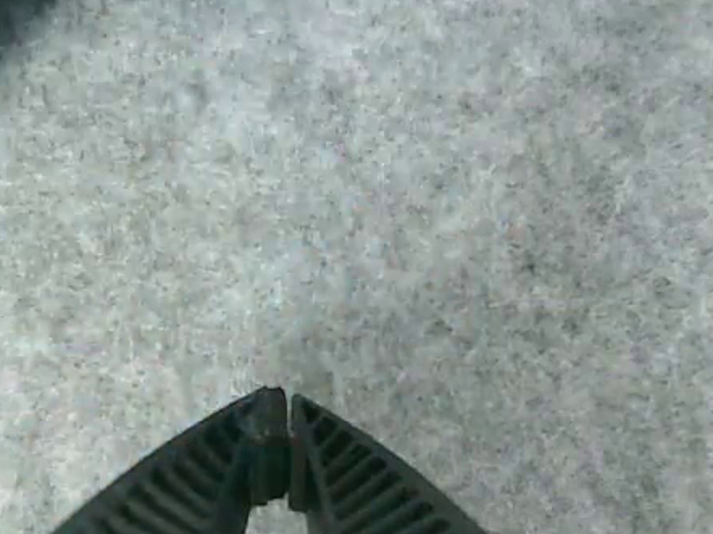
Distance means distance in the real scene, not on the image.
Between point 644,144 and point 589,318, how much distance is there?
0.112 ft

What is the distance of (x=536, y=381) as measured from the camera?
13.4cm

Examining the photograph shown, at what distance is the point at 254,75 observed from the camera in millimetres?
143

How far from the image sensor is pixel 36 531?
5.30 inches

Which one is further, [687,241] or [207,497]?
[687,241]

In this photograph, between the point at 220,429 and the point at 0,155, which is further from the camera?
the point at 0,155

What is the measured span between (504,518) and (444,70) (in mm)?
85

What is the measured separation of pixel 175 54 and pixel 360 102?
0.125ft

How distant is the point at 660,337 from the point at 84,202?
11.2 cm

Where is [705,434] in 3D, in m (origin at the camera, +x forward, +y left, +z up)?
(0.132, -0.062, -0.030)

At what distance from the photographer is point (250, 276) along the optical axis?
5.45 inches

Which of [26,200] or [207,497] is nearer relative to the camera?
[207,497]

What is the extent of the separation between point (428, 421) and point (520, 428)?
1.7 cm

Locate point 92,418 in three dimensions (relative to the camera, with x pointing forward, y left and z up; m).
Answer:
(0.136, 0.050, -0.029)

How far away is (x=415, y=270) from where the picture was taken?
13.7 centimetres

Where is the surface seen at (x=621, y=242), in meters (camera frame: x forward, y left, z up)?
(0.137, -0.049, 0.004)

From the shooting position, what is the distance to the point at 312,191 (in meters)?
0.140

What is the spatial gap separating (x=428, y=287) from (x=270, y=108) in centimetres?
4.6

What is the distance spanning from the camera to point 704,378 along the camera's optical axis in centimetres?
13.3

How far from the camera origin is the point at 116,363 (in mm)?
137

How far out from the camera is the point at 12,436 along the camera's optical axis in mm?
137
